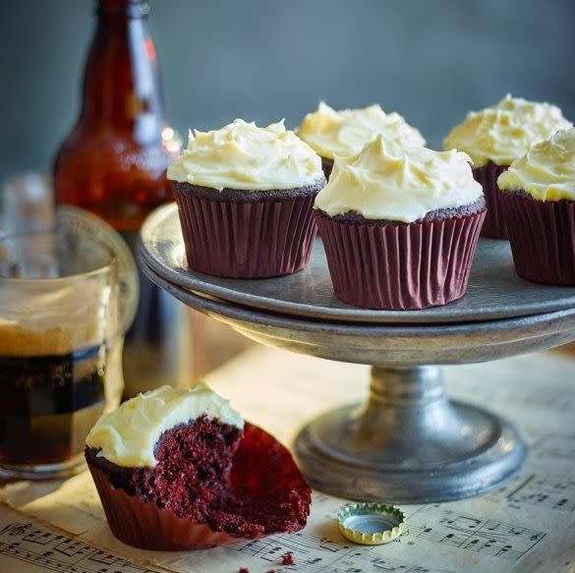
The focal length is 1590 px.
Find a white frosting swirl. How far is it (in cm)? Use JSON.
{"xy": [399, 183], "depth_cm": 71.8}
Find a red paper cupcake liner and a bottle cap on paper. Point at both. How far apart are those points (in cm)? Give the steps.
Red paper cupcake liner: pixel (247, 485), depth ≈ 78.1 cm
Bottle cap on paper: pixel (371, 523), depth ≈ 75.3 cm
Difference across the image ≈ 6.1 cm
Depth difference = 78.1 - 75.3 = 2.8 cm
Straight-line distance = √(difference across the image² + depth difference²) = √(6.1² + 2.8²) = 6.7 cm
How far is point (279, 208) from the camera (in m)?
0.76
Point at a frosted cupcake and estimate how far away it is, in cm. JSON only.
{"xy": [192, 474], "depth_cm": 75.3}
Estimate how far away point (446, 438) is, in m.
0.81
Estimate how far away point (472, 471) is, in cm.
78.9
